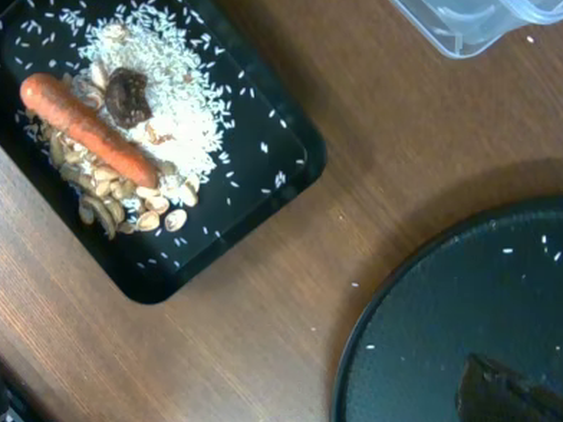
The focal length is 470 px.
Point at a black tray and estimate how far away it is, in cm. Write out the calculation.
Pixel: (150, 260)
Edge pixels: (27, 175), (220, 15)
Apparent size = sqrt((220 - 27)^2 + (175 - 15)^2) = 251 px
Actual size: about 19.5 cm
Depth = focal length * actual size / apparent size = 470 * 19.5 / 251 = 36.5 cm
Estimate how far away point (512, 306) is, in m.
0.376
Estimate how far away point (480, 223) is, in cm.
36.7
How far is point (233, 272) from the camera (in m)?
0.386
